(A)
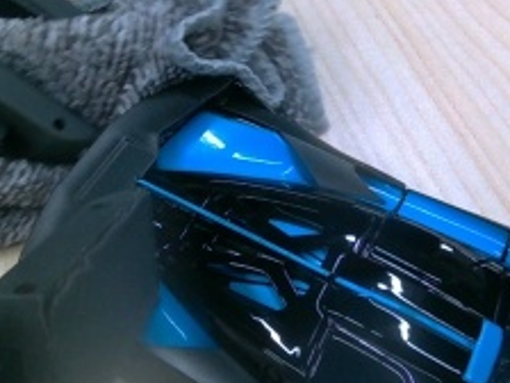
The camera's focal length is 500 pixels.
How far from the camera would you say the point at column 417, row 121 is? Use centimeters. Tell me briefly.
About 14.6cm.
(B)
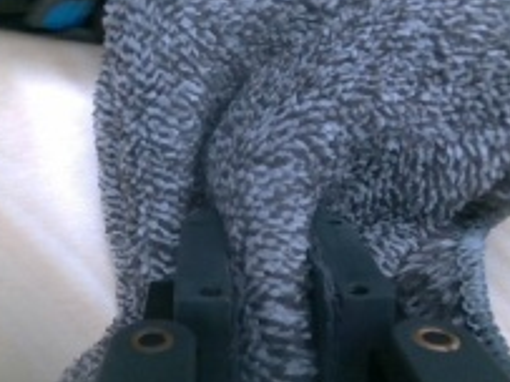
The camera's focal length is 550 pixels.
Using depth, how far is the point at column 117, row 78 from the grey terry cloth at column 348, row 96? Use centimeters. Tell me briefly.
approx 4.0cm
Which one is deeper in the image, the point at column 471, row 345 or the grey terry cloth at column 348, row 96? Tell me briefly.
Probably the grey terry cloth at column 348, row 96.
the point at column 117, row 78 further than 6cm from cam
Yes
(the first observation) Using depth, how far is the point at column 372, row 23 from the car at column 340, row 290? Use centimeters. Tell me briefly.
Estimated: 11.2cm.
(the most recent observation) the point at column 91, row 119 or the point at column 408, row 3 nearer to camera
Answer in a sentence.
That's the point at column 408, row 3.
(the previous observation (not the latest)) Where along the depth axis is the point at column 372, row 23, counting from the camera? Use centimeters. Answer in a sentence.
The camera is 16.8cm from the point at column 372, row 23.
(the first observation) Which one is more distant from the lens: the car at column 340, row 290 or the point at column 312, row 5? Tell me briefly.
the point at column 312, row 5
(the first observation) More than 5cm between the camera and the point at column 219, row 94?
Yes
